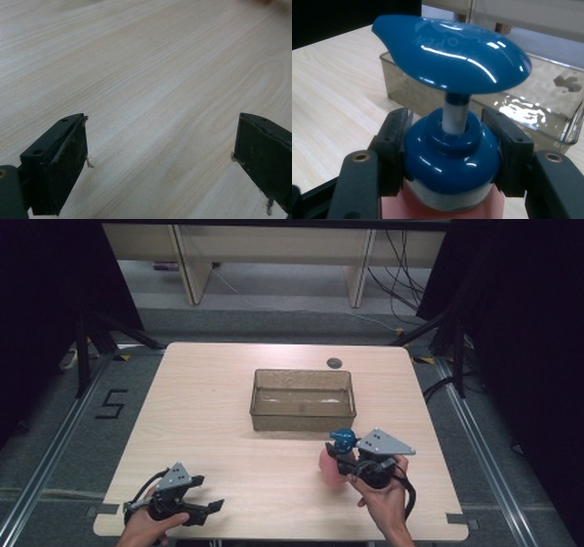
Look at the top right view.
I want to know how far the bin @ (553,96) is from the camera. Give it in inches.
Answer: 12.7in.
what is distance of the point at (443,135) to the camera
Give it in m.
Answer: 0.072m.
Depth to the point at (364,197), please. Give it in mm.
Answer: 50mm.
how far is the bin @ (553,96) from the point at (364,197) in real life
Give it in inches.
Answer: 13.4in.
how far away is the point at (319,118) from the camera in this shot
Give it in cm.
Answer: 29.5cm.
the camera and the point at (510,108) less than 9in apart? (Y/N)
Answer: N.
